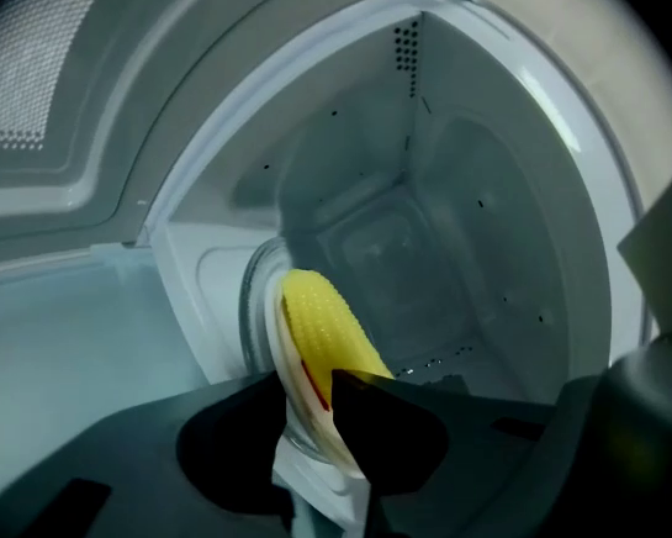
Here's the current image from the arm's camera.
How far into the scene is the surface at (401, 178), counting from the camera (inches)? around 10.4 in
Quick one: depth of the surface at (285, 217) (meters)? around 0.213 m
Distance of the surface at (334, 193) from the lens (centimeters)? around 24.8 cm
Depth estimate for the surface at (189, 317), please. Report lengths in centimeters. around 8.7 cm
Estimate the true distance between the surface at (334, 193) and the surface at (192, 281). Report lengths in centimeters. around 20.9 cm
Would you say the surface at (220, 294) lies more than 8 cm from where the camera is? yes
